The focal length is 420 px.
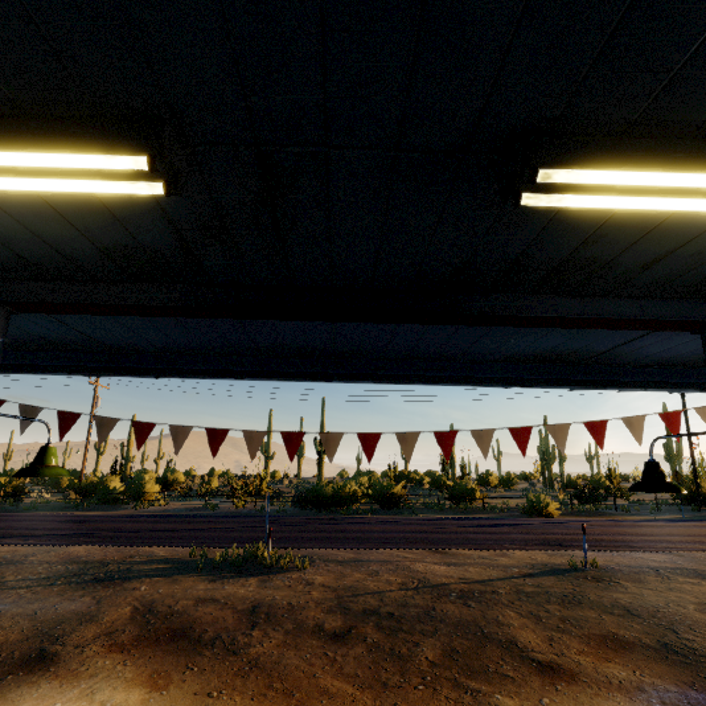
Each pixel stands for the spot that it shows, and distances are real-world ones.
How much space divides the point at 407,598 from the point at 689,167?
879cm

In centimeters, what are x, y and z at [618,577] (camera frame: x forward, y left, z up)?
(1027, -646, -549)

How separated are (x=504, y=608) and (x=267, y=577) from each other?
525 centimetres

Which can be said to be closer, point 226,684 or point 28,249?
point 28,249

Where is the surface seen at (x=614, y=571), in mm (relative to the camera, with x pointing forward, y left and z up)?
(10705, -6631, -5588)

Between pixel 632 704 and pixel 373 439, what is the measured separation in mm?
4539

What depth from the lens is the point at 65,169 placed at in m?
2.03

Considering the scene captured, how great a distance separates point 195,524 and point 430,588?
12.1 meters

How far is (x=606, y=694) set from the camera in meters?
5.31

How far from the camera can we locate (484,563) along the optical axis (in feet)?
37.3

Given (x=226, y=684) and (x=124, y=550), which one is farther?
(x=124, y=550)

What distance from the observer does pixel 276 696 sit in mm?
5073

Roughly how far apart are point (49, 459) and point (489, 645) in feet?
22.0

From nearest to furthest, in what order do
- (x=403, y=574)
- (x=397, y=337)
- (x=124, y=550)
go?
(x=397, y=337) < (x=403, y=574) < (x=124, y=550)

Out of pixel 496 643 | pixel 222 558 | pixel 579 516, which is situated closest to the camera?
pixel 496 643

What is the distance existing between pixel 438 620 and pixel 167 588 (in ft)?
18.7

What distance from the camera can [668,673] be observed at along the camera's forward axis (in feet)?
19.3

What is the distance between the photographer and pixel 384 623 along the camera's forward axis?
286 inches

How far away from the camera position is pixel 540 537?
598 inches

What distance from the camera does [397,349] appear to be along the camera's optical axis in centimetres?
537

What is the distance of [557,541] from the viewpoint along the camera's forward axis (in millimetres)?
14471

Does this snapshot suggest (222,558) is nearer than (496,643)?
No

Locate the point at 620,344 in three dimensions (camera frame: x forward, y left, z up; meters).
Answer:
(4.97, -3.10, 0.09)
